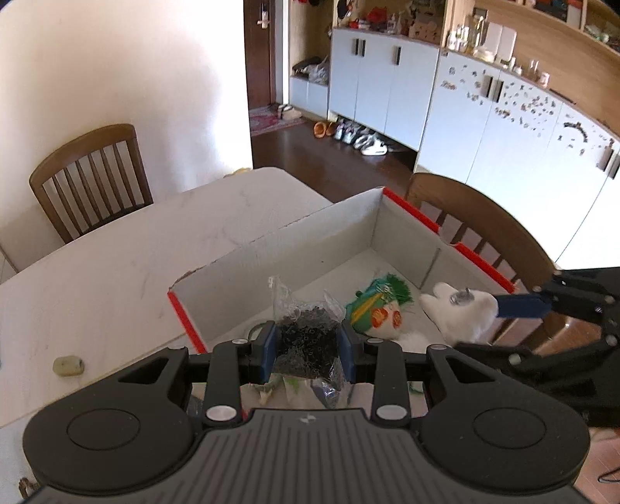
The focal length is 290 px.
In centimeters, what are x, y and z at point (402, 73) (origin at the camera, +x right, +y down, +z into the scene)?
(65.2, -126.8, 161.9)

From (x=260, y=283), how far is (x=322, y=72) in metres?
2.565

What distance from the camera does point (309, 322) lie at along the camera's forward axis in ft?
0.505

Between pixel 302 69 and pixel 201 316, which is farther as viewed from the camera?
pixel 302 69

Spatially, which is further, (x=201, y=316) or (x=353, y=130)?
(x=353, y=130)

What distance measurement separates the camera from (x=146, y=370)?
3.01 inches

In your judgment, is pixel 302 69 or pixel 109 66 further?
pixel 302 69

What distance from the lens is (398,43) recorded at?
4.925 feet

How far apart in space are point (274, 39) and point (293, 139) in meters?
1.209

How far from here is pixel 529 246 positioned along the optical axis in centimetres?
42.0

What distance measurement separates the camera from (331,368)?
146 millimetres

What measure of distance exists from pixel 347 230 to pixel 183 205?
30.9cm

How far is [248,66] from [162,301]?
9.439 feet

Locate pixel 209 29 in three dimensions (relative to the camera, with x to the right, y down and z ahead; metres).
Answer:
(-0.377, -0.876, 0.803)

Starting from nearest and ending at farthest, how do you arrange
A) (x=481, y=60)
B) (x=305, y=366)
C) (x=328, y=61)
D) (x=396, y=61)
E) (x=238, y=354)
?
1. (x=238, y=354)
2. (x=305, y=366)
3. (x=481, y=60)
4. (x=396, y=61)
5. (x=328, y=61)

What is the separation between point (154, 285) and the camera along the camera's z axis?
1.212ft

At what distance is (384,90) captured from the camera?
181.7cm

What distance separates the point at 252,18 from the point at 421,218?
2914 millimetres

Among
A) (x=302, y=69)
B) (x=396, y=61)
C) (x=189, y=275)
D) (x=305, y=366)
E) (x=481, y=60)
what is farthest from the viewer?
(x=302, y=69)

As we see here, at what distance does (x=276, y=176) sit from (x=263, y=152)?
178.5cm

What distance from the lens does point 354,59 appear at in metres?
1.852

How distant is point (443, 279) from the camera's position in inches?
12.93

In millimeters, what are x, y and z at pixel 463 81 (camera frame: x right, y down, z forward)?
(936, -1061, 1316)
